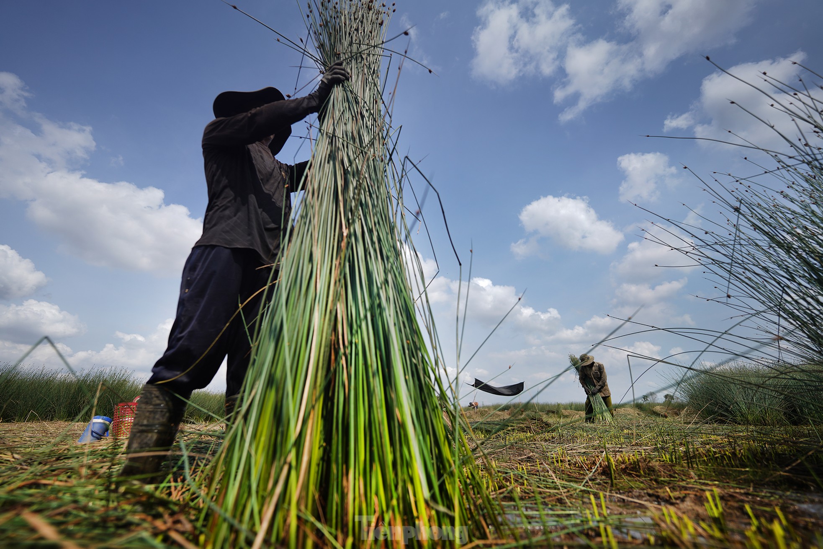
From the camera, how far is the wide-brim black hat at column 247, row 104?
Close to 6.6 ft.

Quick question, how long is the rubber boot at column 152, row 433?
1.0 ft, roughly.

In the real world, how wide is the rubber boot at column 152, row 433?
I'd put it at 0.5 ft.

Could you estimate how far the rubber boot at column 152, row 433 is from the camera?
Roughly 4.3 ft from the viewpoint.

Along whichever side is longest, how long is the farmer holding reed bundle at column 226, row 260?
6.0 ft or so.

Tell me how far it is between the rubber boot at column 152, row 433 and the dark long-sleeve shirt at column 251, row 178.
I'd say 3.5 ft.

